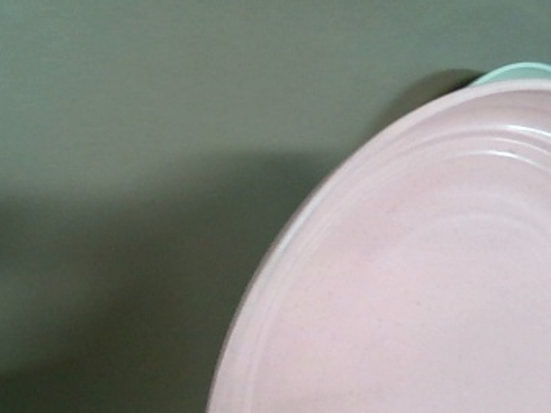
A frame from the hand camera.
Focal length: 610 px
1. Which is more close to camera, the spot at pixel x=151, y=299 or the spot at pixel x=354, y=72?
spot at pixel x=151, y=299
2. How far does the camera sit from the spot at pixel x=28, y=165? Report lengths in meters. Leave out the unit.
0.241
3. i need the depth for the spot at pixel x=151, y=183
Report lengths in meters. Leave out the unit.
0.270
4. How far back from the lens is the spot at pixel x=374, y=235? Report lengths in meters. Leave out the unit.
0.171
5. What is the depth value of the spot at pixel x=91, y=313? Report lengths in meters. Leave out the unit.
0.262
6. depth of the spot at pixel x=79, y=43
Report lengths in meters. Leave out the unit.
0.246
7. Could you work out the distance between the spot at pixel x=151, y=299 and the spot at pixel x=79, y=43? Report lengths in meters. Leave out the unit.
0.116
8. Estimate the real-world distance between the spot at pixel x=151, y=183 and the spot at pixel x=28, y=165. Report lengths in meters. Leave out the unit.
0.053
